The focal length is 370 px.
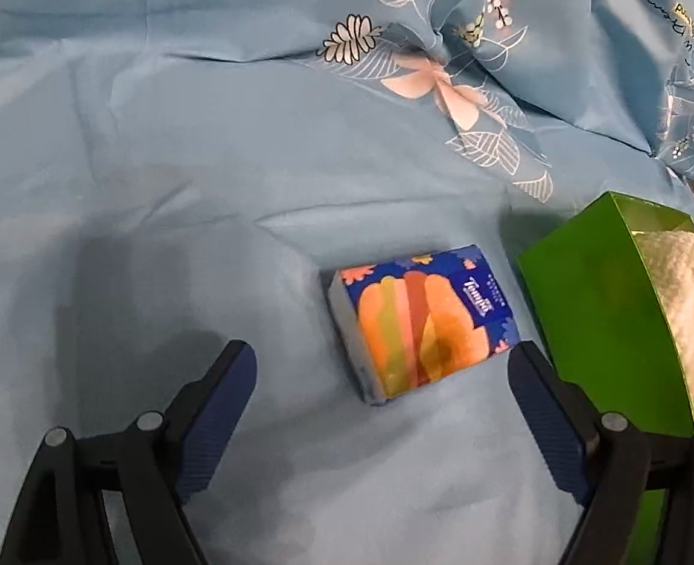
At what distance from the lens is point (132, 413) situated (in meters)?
0.120

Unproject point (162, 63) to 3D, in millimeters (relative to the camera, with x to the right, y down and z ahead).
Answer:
(-134, -147, 202)

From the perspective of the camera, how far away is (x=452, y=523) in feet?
0.439

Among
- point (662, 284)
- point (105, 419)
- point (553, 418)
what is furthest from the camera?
point (662, 284)

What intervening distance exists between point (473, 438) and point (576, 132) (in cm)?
38.5

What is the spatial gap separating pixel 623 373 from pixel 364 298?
0.132 m

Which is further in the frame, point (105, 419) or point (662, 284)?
point (662, 284)

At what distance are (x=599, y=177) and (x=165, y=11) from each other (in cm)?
44.3

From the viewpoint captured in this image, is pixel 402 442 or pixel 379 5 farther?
pixel 379 5

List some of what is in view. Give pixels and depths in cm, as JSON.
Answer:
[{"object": "green box", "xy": [595, 310], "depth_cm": 15.5}]

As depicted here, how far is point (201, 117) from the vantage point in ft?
0.621

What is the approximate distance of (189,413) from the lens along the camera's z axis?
8.0 centimetres

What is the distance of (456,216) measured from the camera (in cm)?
20.6

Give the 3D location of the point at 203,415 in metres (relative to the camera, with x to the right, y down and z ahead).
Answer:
(-0.036, 0.033, 0.082)

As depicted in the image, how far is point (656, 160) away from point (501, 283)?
0.565m

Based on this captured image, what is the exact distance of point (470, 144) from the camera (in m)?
0.238

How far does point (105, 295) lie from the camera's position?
13.5cm

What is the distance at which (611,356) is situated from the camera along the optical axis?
0.480 feet
